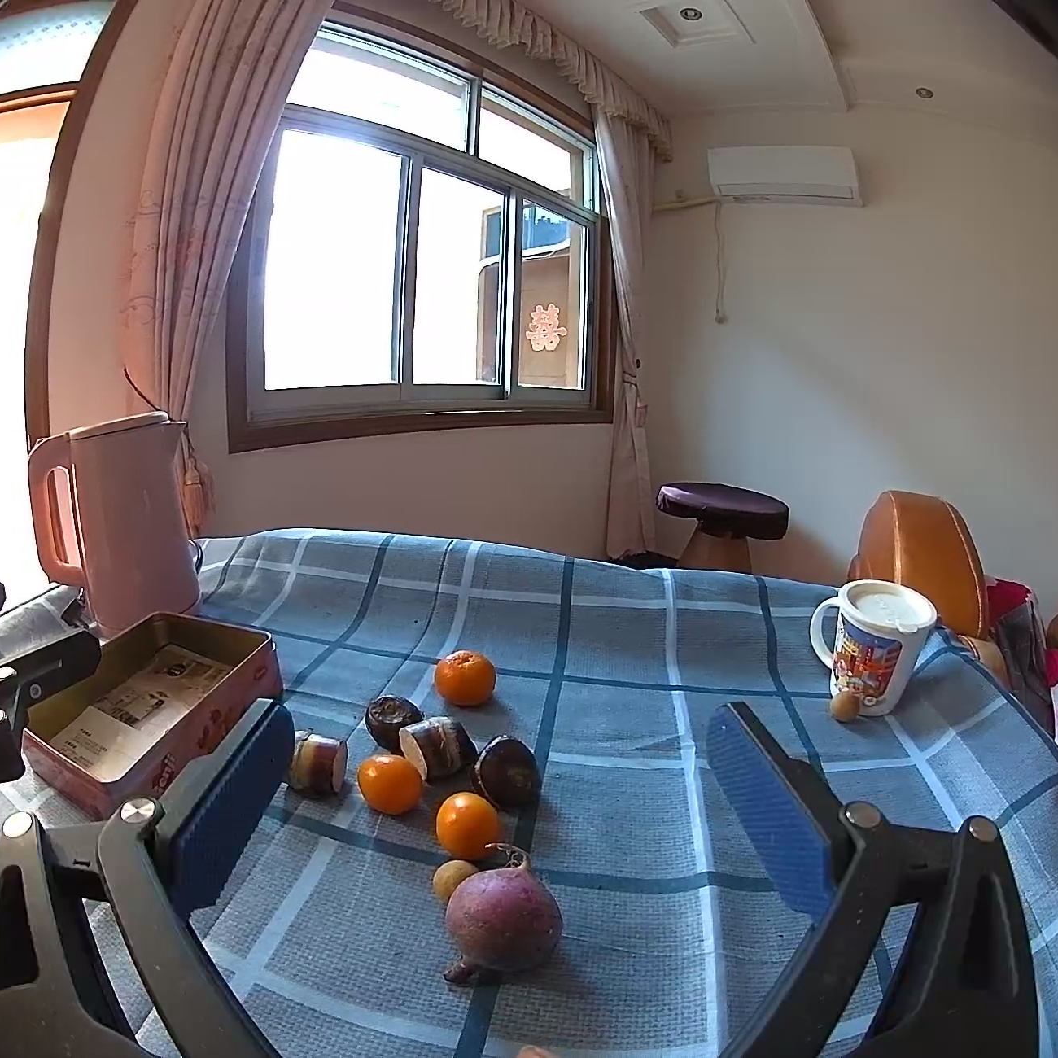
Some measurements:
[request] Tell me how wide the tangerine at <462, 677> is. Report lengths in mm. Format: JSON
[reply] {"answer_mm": 48}
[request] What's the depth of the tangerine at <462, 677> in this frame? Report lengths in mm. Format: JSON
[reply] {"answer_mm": 372}
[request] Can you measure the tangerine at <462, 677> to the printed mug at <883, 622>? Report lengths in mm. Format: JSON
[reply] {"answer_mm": 343}
